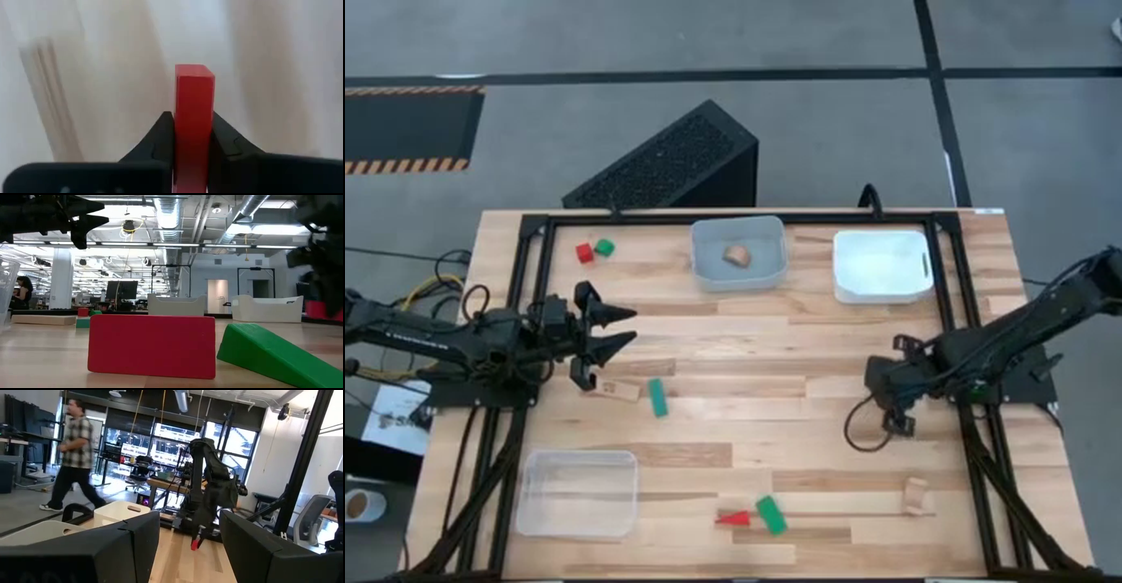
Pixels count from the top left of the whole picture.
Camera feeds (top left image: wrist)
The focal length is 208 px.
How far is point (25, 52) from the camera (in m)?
0.14
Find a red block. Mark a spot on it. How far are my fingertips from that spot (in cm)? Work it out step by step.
Where the fingertips would meet: pixel (181, 120), depth ≈ 10.9 cm
Red block: pixel (193, 113), depth ≈ 7.8 cm
Forward = object depth - fingertip depth = 7.8 - 10.9 = -3.1 cm
Right of the fingertips ≈ 0.1 cm
Down from the fingertips ≈ -0.8 cm
Total distance = sqrt(forward^2 + right^2 + down^2) = sqrt((-3.1)^2 + 0.1^2 + (-0.8)^2) = 3.2 cm
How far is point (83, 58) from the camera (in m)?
0.14
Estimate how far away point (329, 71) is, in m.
0.14
